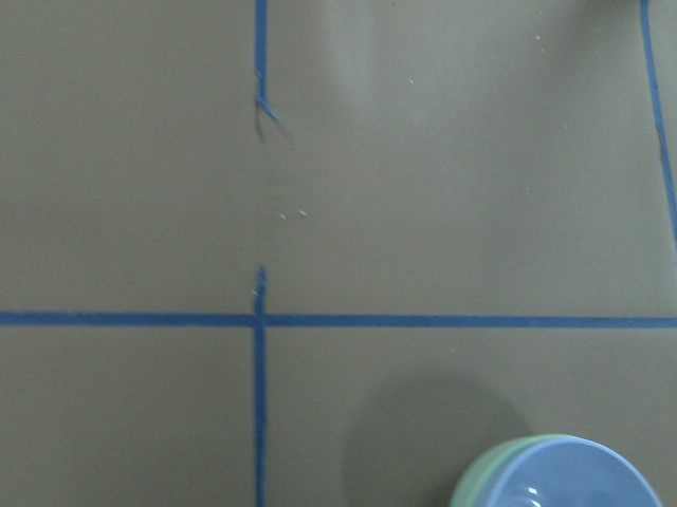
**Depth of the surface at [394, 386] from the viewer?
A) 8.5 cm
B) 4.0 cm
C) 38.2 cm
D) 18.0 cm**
C

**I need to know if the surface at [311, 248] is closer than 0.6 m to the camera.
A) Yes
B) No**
A

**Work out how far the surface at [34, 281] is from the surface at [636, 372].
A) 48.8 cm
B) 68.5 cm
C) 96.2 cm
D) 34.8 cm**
A

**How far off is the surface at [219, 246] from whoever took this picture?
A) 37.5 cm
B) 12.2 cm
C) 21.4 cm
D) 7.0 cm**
A

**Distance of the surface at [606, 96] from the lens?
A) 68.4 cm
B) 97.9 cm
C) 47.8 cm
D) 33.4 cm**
C

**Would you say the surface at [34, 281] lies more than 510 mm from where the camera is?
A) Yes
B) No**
B

